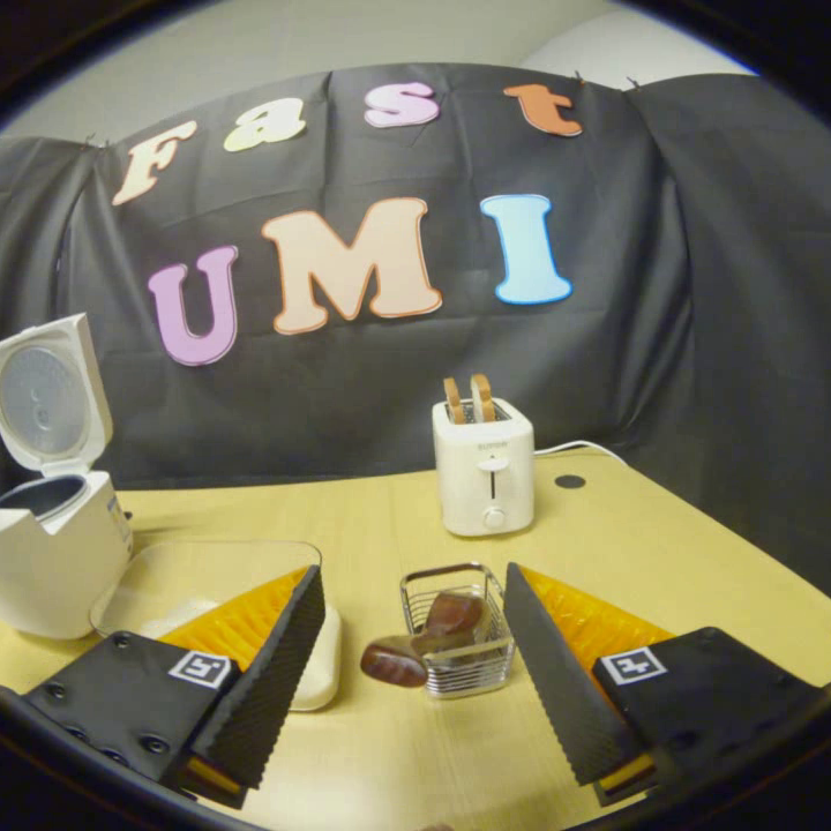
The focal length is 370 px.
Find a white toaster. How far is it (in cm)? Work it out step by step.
Pixel: (484, 479)
Opposite edges: (437, 470), (532, 462)
Span in the image = √((532 - 437)² + (470 - 462)²) = 95 px
Actual span ≈ 12.6 cm
Distance from the camera = focal length × actual span / span in the image = 370 × 12.6 / 95 = 49.1 cm
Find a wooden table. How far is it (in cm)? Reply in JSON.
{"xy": [672, 554], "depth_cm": 37.3}
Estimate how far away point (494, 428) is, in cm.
46.6
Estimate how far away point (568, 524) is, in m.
0.50
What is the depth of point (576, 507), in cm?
54.4
